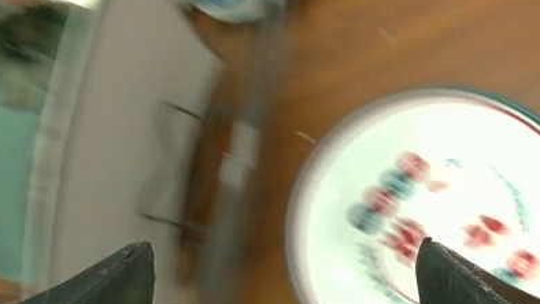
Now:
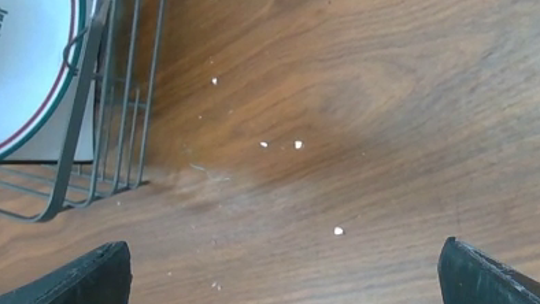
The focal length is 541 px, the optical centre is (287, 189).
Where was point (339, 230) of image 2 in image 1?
out of view
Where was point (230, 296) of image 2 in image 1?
out of view
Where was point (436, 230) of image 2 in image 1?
out of view
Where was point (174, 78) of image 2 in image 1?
[260, 224]
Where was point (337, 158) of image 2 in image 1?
out of view
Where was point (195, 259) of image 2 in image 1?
out of view
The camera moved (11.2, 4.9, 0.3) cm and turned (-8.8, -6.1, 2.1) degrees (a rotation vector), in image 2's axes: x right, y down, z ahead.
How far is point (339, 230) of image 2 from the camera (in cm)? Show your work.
In image 1: out of view, so can't triangulate
Estimated depth ≈ 35.0 cm
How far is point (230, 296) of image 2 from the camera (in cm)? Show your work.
In image 1: out of view, so can't triangulate
Estimated depth ≈ 39.4 cm
